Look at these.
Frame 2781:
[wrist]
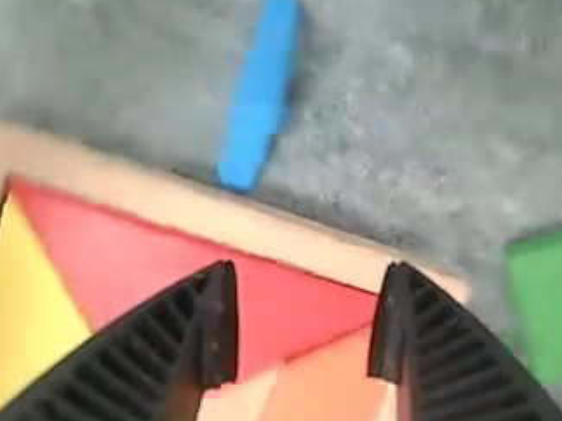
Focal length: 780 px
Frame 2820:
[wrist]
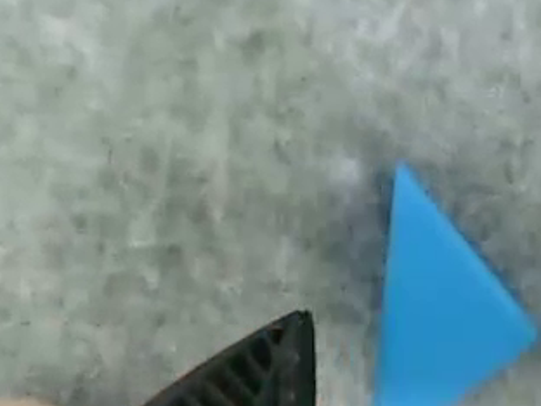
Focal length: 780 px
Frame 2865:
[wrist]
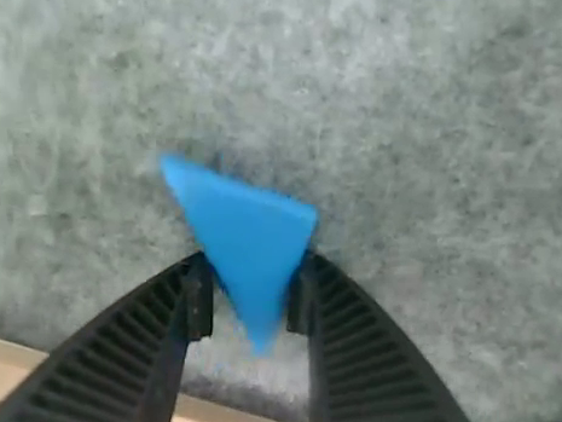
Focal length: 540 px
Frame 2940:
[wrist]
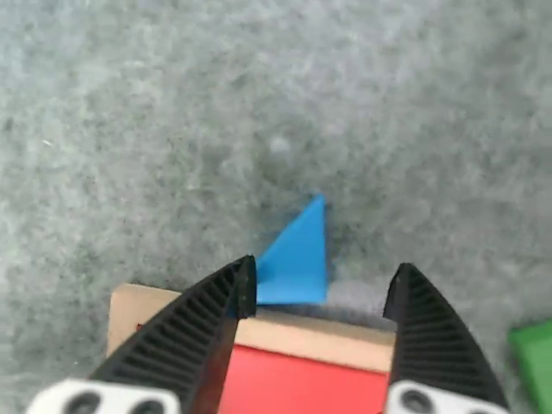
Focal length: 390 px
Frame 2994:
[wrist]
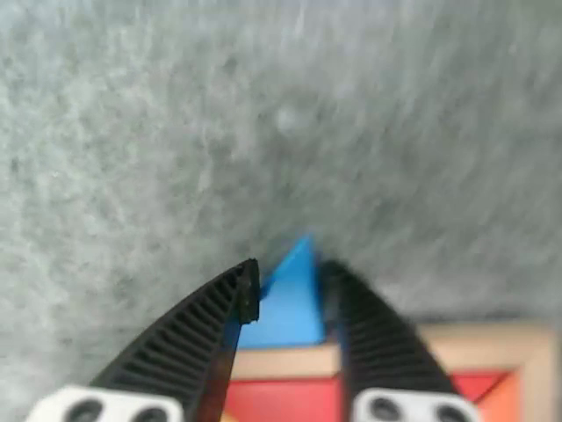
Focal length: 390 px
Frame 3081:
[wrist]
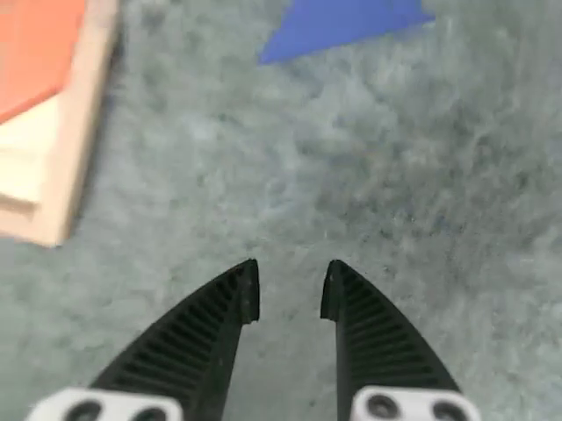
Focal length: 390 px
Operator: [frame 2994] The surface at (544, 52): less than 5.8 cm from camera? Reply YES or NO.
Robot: NO
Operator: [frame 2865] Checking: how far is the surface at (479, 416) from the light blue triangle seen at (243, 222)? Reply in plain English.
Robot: I'd say 7.1 cm.
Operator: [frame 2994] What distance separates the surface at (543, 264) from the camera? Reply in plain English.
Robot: It's roughly 11.4 cm from the lens.
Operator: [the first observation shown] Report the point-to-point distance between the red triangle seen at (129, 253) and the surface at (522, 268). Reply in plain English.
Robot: That's roughly 9.3 cm.
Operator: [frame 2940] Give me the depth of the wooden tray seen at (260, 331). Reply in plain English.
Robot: The wooden tray seen at (260, 331) sits about 12.6 cm away.
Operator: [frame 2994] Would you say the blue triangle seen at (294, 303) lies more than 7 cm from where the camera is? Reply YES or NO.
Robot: YES
